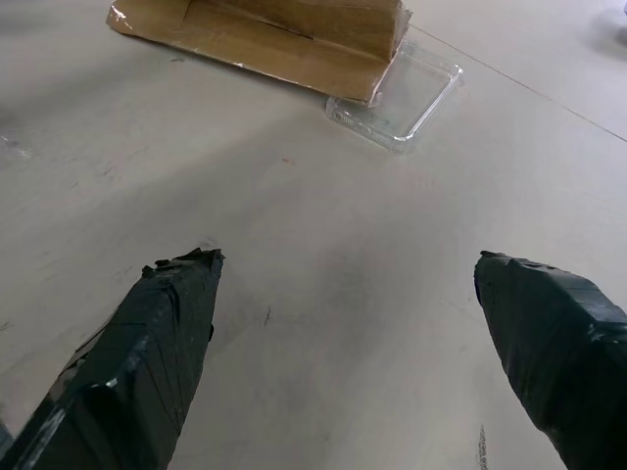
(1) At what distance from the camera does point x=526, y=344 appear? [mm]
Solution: Somewhere near 77 millimeters.
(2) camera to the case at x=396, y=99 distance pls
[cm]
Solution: Looks like 25.0 centimeters.
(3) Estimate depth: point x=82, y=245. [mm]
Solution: That's 158 millimeters.
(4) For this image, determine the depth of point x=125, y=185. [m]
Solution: 0.184 meters from the camera.
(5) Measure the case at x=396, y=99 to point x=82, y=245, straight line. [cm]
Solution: Best guess: 19.8 centimeters.
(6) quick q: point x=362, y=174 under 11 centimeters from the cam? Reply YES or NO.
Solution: NO
